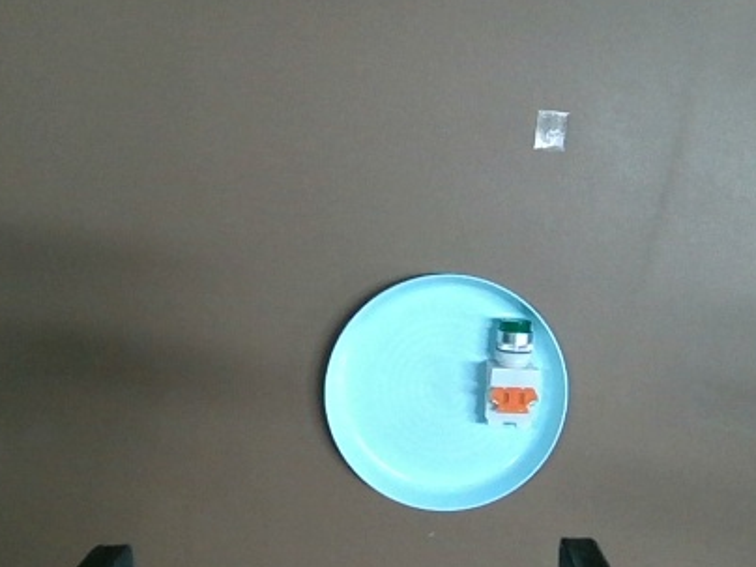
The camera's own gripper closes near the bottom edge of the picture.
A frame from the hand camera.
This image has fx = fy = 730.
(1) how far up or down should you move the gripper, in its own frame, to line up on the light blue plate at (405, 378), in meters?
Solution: 0.047 meters down
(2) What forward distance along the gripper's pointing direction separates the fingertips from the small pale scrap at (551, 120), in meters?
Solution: 0.391 meters
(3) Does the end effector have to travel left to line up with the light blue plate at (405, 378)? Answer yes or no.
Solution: no
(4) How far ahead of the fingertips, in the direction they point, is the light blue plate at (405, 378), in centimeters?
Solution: 39.5 centimeters
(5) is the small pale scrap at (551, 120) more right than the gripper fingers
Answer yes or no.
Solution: yes
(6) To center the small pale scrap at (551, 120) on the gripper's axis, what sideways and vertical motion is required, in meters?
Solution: 0.124 meters right, then 0.149 meters up
